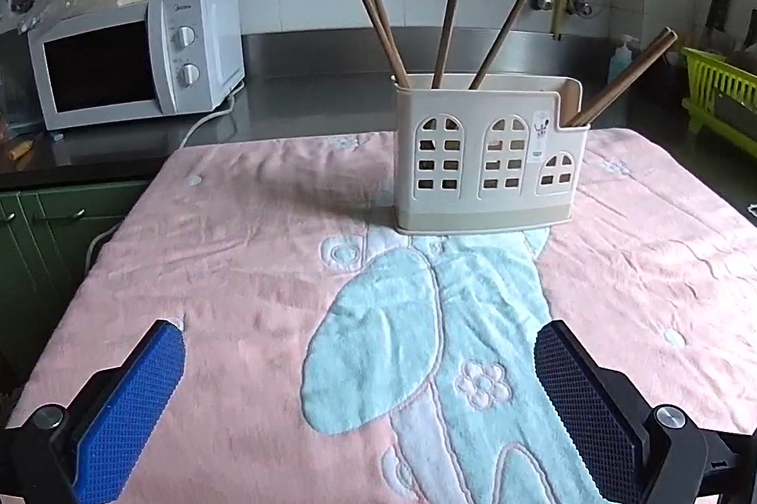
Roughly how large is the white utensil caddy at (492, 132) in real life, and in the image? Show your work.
Actual size ≈ 15.5 cm
Edge pixels: (492, 74), (492, 231)
Apparent size = 231 − 74 = 157 px
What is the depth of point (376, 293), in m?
0.344
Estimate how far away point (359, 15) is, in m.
1.083
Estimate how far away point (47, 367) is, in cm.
25.8
